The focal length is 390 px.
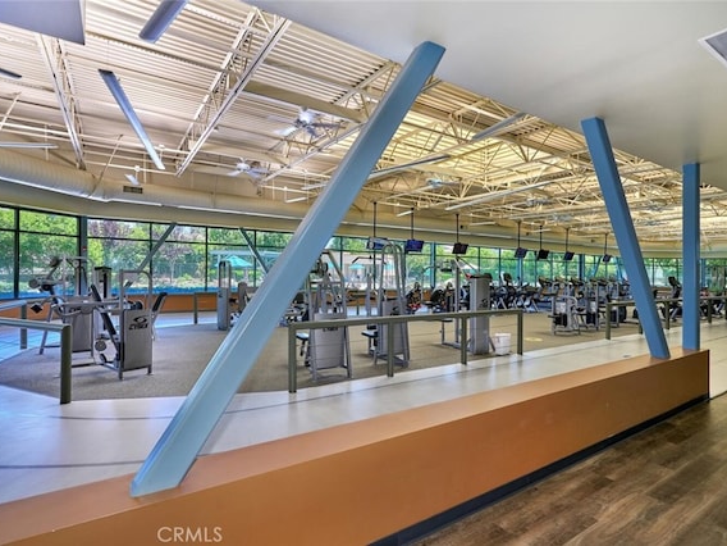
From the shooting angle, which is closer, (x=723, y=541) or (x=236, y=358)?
(x=236, y=358)

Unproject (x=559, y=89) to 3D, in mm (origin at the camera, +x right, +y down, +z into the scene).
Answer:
(1442, -1346, 2861)

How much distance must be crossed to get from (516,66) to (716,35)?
3.41 feet

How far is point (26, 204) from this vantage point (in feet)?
29.2

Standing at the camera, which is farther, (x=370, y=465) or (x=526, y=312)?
(x=526, y=312)

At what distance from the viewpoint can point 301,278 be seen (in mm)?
1846

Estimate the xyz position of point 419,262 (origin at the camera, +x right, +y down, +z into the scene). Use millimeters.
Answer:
(2695, -520, 18926)

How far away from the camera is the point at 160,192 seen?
10230 millimetres

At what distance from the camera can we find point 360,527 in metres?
1.89

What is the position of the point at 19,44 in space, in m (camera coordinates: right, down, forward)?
(-4.31, -2.86, 5.01)

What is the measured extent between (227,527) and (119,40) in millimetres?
5252

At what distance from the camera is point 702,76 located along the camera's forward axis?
102 inches

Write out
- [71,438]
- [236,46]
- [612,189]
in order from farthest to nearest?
[236,46], [612,189], [71,438]

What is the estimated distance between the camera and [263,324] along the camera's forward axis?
172 centimetres

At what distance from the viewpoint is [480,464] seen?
2340mm

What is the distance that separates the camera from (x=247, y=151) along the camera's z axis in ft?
29.0

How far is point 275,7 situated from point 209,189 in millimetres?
10977

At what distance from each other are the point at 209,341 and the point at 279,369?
2965mm

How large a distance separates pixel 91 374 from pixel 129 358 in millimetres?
525

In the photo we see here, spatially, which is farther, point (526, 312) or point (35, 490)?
point (526, 312)

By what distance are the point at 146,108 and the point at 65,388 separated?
5.24m

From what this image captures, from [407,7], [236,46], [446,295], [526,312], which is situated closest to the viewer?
[407,7]

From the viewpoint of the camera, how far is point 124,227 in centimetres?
1193
